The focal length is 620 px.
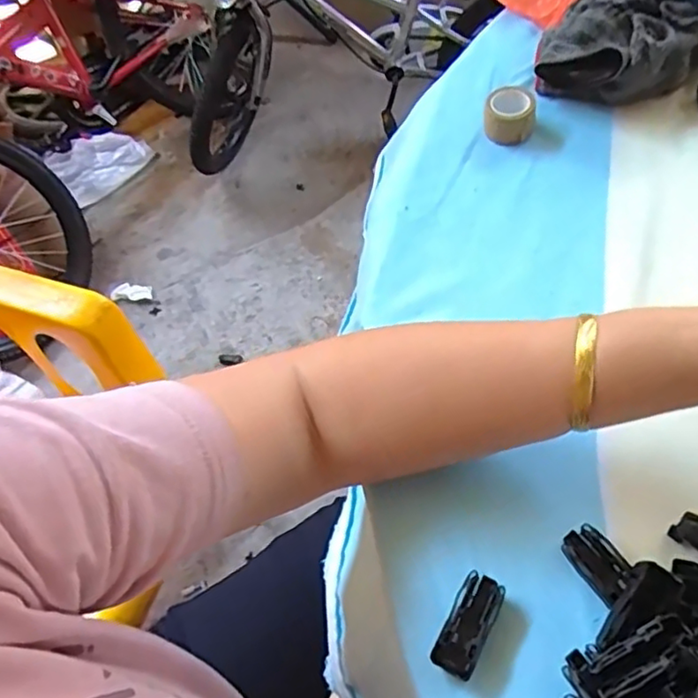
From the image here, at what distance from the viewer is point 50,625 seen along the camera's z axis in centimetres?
21.6

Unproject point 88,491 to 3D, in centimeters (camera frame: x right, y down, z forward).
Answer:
(-9.2, 5.0, 22.8)

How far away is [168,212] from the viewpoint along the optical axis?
1713 millimetres

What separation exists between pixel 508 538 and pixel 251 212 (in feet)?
4.90

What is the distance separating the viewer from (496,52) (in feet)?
1.75

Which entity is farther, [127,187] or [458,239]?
[127,187]

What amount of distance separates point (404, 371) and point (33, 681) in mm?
189

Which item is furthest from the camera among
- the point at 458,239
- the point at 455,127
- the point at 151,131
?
the point at 151,131

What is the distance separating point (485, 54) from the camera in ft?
1.75

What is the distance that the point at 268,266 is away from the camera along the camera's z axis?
1567mm

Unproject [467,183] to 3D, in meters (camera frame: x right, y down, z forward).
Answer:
(0.088, -0.124, 0.457)

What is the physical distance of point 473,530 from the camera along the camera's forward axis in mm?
325

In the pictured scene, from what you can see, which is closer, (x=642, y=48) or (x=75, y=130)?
(x=642, y=48)

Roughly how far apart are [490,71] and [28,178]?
1.32 m

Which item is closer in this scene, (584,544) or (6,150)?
(584,544)

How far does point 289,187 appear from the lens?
1713 mm

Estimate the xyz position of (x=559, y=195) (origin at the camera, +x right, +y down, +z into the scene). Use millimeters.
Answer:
(151, -111, 439)

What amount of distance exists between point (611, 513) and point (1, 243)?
151.6 cm

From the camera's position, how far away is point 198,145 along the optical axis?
1628 mm

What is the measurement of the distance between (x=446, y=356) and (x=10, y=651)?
20.6cm

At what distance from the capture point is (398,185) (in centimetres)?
46.8

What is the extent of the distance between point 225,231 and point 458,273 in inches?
52.18

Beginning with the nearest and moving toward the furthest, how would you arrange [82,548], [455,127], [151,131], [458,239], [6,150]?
[82,548]
[458,239]
[455,127]
[6,150]
[151,131]
